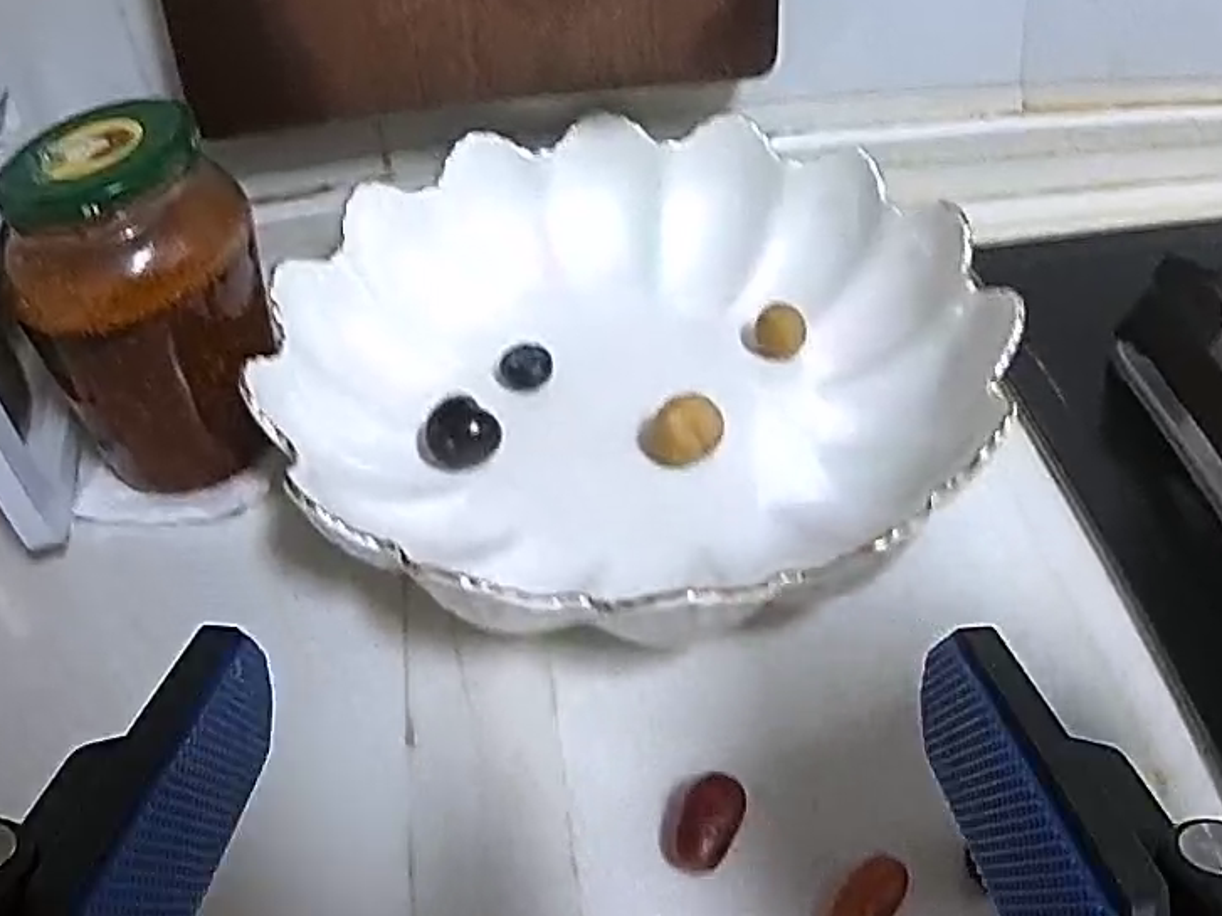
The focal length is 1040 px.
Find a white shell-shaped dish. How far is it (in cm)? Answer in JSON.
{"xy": [629, 252], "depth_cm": 48.8}
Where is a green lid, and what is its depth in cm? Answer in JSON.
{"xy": [135, 147], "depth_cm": 34.4}
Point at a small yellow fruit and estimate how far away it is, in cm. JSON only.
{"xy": [686, 427], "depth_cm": 38.5}
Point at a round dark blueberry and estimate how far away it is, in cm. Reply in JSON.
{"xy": [461, 434], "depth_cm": 39.0}
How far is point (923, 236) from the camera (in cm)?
41.7
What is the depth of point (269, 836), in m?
0.294
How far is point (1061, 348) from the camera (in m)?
0.439
